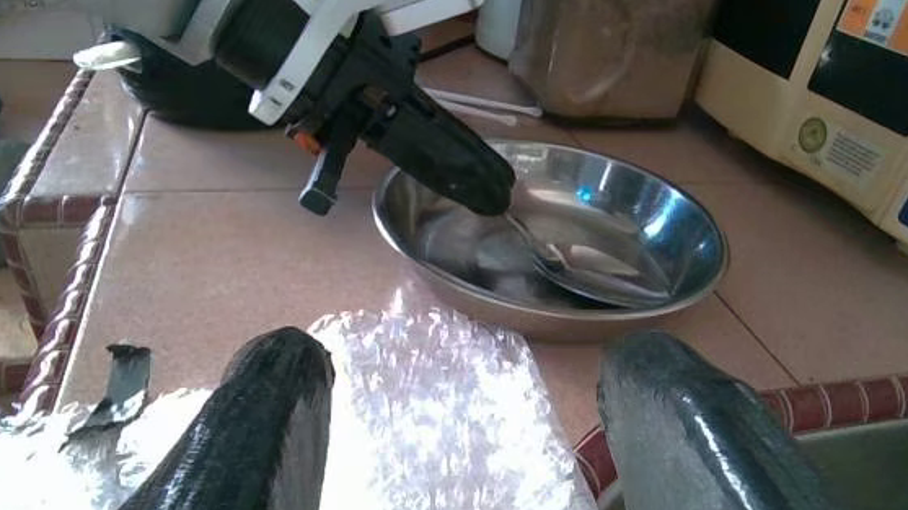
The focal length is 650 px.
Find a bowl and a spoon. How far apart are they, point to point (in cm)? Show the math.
Bowl: pixel (471, 258), depth ≈ 32.8 cm
Spoon: pixel (589, 271), depth ≈ 32.0 cm
Offset across the image ≈ 5.8 cm
Depth offset = 32.8 − 32.0 = 0.8 cm
Straight-line distance = √(offset across the image² + depth offset²) = √(5.8² + 0.8²) = 5.9 cm
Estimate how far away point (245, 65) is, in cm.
26.7
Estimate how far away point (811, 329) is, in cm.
30.9
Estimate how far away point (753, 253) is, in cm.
36.0
